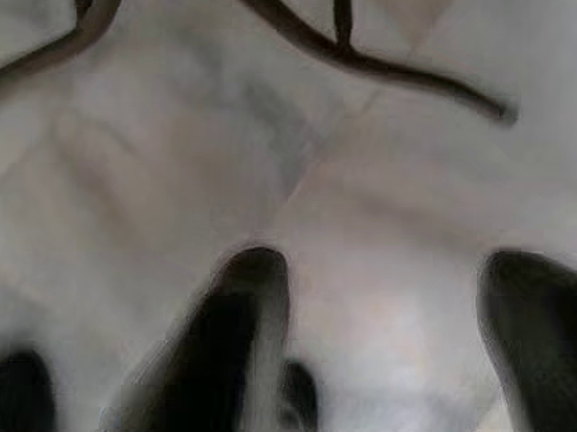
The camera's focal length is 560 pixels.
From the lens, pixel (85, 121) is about 692 mm away.
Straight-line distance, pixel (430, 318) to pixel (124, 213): 373 mm.
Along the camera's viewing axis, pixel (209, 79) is 686 mm out.
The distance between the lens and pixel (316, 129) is 666 mm.
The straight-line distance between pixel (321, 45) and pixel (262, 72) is 194 mm.
